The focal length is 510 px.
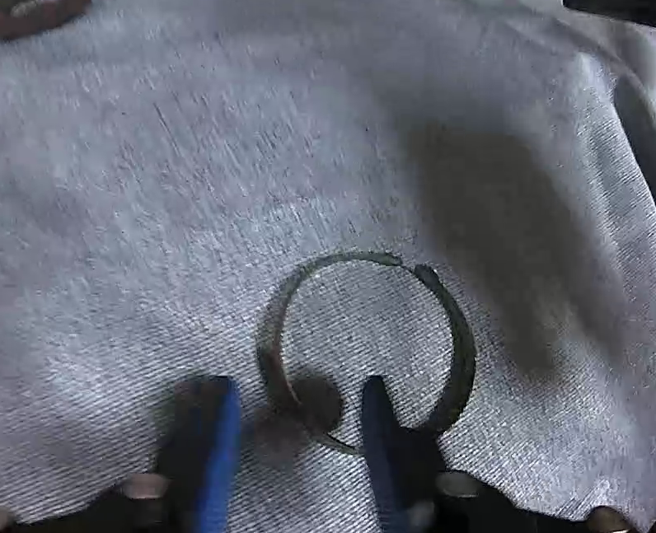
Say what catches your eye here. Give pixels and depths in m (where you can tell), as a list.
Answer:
- open bangle [368,348]
- worktop [129,191]: 0.144 m

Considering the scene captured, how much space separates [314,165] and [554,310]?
0.099 metres

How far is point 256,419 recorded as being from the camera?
0.418 ft

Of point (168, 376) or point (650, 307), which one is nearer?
point (168, 376)

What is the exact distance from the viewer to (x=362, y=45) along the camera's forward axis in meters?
0.200

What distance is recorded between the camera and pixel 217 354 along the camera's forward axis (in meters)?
0.132

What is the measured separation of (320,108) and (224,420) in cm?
11.8

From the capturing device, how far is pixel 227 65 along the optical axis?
0.577 ft

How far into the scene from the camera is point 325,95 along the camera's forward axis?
0.181 metres

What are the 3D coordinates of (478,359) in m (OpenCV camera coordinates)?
(0.048, 0.029, 0.153)

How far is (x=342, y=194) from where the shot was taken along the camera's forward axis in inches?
6.45

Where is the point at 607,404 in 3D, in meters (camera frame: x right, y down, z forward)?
(0.104, 0.050, 0.161)

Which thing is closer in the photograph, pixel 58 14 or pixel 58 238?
pixel 58 238

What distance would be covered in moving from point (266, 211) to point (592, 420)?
0.135m

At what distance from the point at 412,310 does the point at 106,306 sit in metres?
0.089

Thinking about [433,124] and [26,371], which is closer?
[26,371]

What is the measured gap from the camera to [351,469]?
127 mm

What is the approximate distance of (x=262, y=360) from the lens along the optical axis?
134 mm
